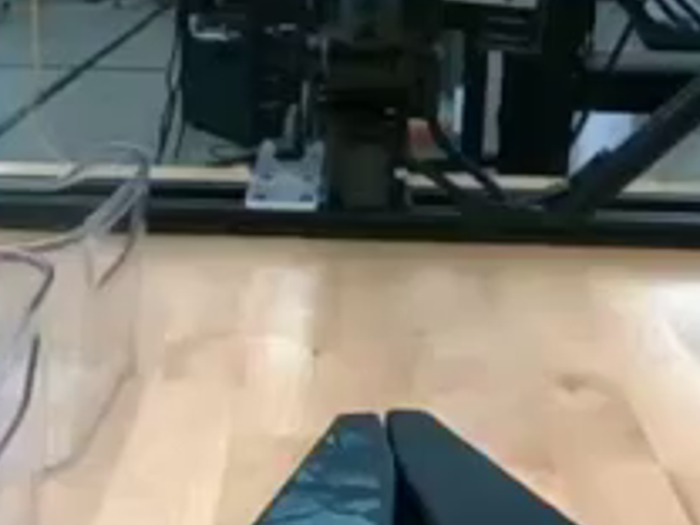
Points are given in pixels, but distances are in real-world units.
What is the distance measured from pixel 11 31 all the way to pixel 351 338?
447.1 cm

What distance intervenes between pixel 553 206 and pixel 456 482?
27.24 inches

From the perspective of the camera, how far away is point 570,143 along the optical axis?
1175 mm

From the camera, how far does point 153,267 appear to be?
2.274 ft

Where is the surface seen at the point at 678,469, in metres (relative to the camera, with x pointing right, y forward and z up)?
(0.141, 0.478, -0.090)

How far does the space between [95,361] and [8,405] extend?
0.17 m

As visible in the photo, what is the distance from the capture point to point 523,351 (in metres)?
0.59

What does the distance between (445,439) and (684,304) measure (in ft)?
1.94

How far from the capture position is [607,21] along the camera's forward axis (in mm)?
1222

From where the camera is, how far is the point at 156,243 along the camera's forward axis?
735 mm

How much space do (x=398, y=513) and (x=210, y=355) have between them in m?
0.50

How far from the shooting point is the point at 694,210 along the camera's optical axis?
803mm

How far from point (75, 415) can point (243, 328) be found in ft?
0.46

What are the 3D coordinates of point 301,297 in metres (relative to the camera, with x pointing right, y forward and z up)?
(-0.030, 0.652, -0.021)

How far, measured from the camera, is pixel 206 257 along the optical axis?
710 mm

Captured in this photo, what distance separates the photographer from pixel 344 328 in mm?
610

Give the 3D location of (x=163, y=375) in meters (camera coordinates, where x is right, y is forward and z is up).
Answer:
(-0.095, 0.546, -0.057)

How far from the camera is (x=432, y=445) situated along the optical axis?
0.10m
